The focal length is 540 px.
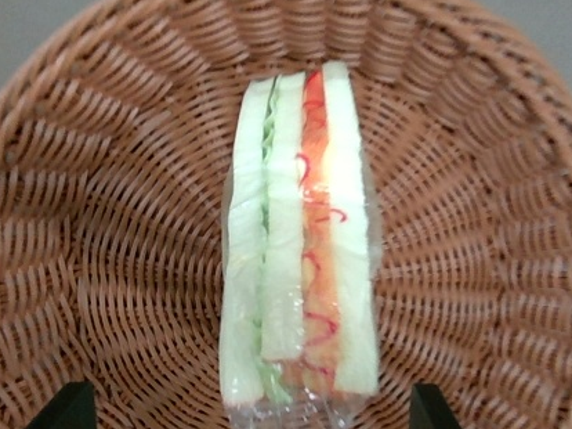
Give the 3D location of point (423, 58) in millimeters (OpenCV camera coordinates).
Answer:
(61, -69, 236)

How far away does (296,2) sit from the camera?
0.742ft

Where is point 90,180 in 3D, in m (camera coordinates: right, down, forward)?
(-0.096, -0.017, 0.266)

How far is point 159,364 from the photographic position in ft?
0.90

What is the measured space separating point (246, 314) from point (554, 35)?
0.22 metres

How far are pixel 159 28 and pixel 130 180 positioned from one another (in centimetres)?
7.7

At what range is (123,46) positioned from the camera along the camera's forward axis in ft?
0.75

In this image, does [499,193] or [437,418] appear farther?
[499,193]

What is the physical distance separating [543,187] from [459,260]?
5.4cm

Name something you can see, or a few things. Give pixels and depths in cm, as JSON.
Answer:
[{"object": "sandwich", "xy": [300, 249], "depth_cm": 17.8}, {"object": "basket", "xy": [73, 229], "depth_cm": 26.9}]

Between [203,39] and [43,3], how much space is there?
0.306 feet

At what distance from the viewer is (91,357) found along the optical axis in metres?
0.28

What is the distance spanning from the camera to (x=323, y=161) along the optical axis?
7.69 inches

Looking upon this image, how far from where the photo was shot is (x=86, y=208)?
0.883 ft

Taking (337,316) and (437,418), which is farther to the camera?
(337,316)

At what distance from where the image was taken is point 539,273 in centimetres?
25.1

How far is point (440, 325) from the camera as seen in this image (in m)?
0.27

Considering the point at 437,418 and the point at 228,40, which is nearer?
the point at 437,418
